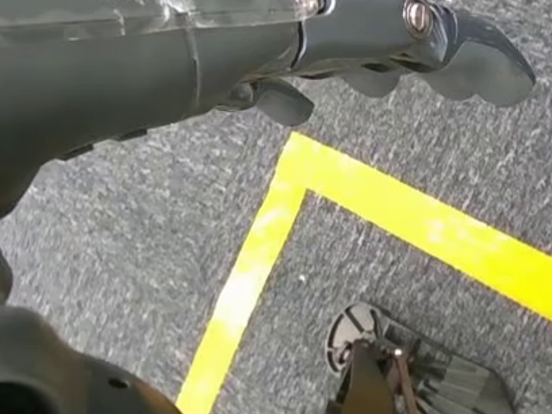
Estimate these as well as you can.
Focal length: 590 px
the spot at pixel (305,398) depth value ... 73.1 centimetres
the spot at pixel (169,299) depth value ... 89.4 centimetres
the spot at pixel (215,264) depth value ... 84.7 centimetres
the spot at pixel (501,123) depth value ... 61.7 centimetres
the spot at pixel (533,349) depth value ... 56.3 centimetres
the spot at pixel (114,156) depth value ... 100.0 centimetres
